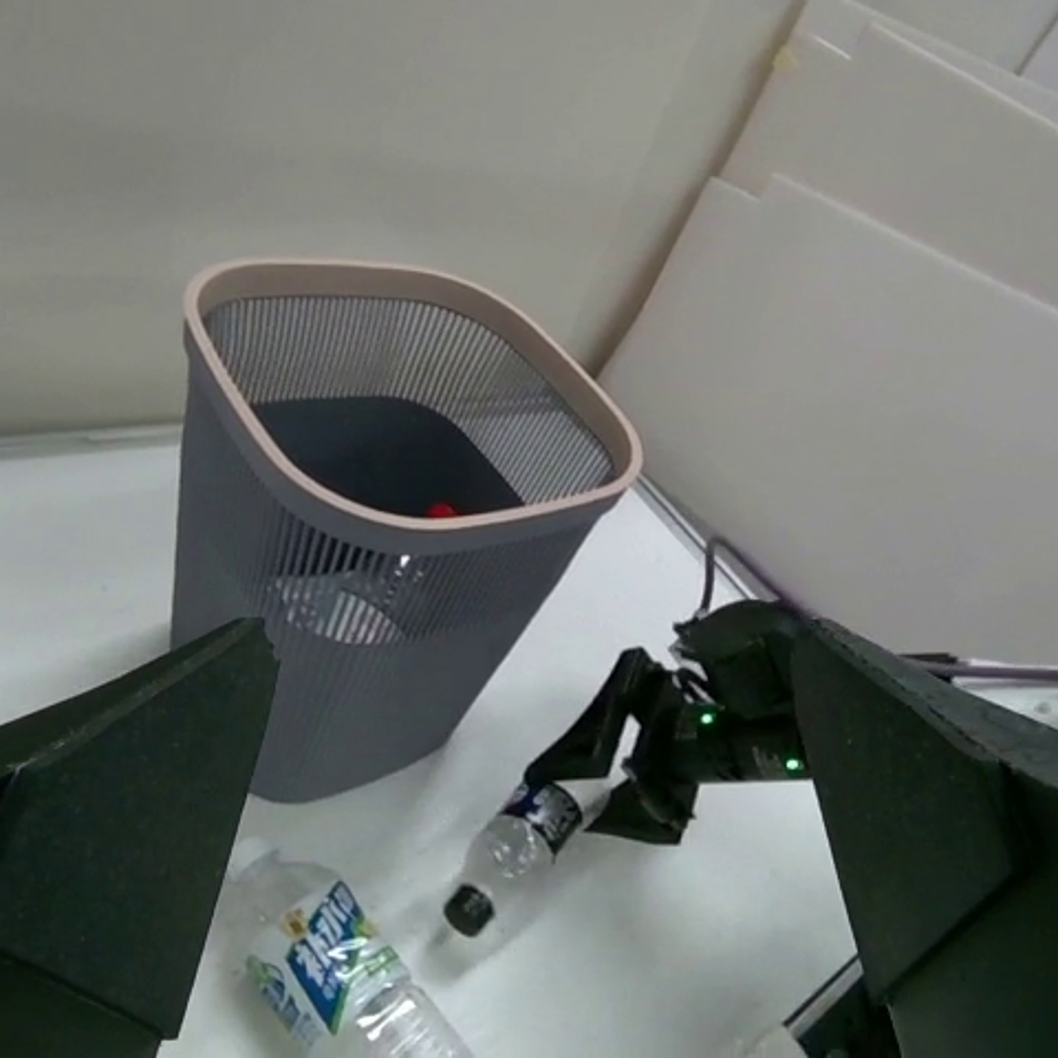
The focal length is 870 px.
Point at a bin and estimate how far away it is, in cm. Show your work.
Pixel: (404, 461)
Edges: (396, 768), (418, 271)
Span in pixels = sqrt((418 - 396)**2 + (768 - 271)**2) = 497 px
Physical span ~ 36.1 cm
Distance from the camera = focal length * physical span / span in pixels = 870 * 36.1 / 497 = 63.2 cm
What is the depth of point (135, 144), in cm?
66.4
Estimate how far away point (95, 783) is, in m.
0.095
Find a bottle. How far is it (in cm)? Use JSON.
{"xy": [305, 946], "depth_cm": 48.2}
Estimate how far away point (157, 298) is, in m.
0.766
